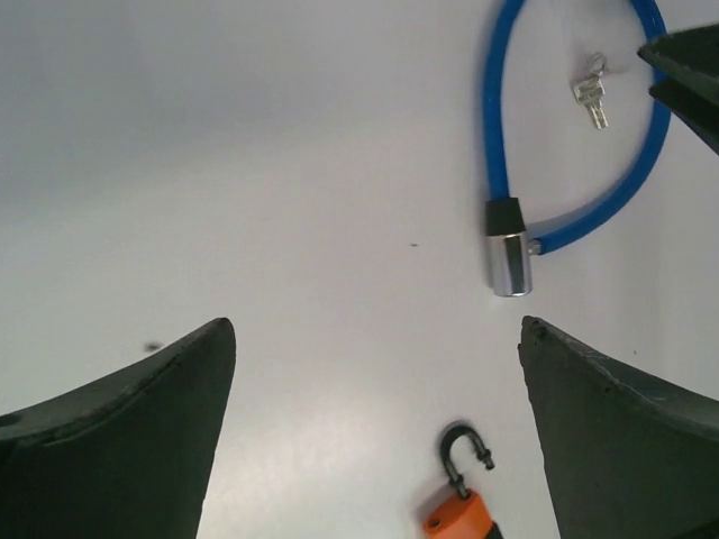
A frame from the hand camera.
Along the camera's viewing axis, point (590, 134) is 33.6 cm out.
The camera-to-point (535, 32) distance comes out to 30.8 cm.
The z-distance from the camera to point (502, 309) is 31.4 cm.
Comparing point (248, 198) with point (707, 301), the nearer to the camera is point (248, 198).
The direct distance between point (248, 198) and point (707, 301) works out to 40.8 cm.
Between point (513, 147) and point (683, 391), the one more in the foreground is point (683, 391).
